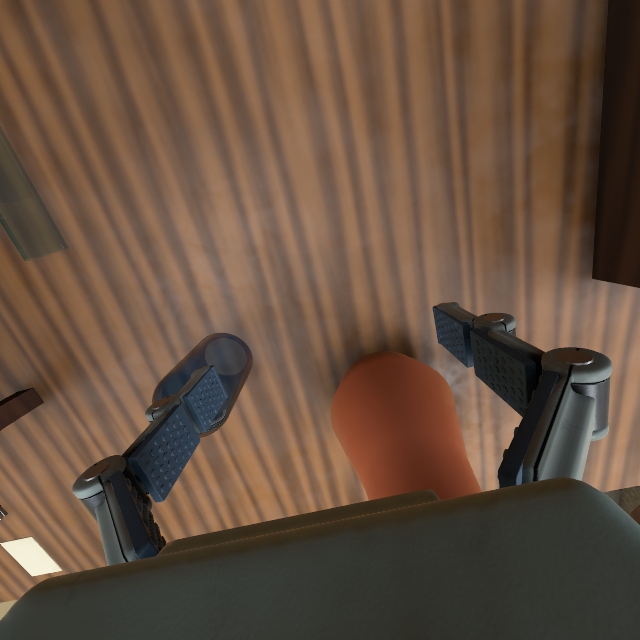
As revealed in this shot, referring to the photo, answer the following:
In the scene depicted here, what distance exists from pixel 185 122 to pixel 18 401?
0.385m

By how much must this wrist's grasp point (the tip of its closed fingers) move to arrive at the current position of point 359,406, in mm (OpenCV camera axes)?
(35, 62, 89)

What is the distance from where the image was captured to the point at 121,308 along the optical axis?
31.6cm

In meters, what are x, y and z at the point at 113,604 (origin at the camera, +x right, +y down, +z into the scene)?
(-0.030, 0.041, 0.039)

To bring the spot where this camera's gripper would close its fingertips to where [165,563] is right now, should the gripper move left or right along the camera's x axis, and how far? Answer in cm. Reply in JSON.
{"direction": "left", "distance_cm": 2.7}

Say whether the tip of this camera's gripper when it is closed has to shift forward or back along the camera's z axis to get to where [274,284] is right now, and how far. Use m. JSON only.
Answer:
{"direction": "forward", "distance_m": 0.138}

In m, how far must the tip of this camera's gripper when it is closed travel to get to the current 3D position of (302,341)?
0.163

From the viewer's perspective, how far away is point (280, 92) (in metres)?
0.248

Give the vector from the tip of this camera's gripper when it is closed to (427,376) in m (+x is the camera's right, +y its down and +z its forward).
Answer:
(0.105, 0.036, 0.101)

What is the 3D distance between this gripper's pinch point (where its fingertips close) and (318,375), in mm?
184

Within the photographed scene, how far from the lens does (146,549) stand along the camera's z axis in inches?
2.63

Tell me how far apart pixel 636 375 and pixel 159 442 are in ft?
1.733

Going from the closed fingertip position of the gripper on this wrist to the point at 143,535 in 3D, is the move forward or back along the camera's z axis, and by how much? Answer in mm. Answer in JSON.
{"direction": "back", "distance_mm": 100}

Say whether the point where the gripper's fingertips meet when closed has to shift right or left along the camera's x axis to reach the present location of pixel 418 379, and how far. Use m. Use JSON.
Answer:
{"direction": "right", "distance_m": 0.093}

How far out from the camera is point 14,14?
230 mm

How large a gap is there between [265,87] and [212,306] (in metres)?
0.222

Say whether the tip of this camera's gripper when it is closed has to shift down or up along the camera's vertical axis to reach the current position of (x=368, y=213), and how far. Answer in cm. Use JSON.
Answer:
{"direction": "up", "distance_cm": 13.2}

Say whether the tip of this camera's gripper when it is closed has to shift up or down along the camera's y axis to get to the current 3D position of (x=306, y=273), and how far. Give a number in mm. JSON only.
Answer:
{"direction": "up", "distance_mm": 73}

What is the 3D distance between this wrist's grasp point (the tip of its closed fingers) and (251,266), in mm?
173

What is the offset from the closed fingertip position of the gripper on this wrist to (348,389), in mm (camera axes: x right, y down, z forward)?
(27, 51, 112)
